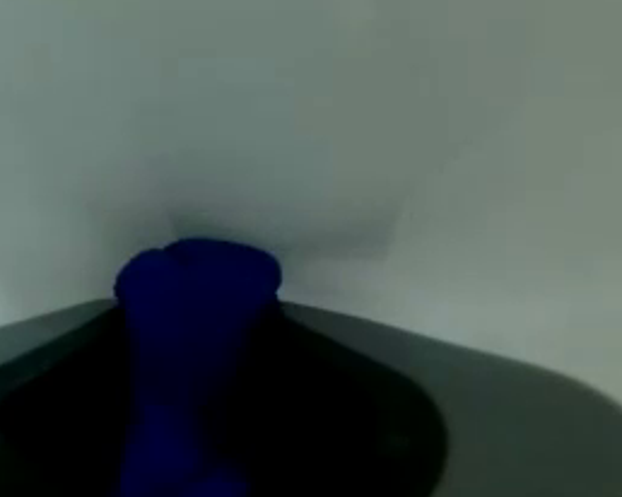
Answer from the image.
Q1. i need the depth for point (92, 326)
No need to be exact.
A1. 8 centimeters

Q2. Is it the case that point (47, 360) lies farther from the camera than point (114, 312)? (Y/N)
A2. N

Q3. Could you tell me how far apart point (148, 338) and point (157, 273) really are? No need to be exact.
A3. 2 centimeters

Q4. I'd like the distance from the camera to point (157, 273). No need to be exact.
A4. 10 centimeters

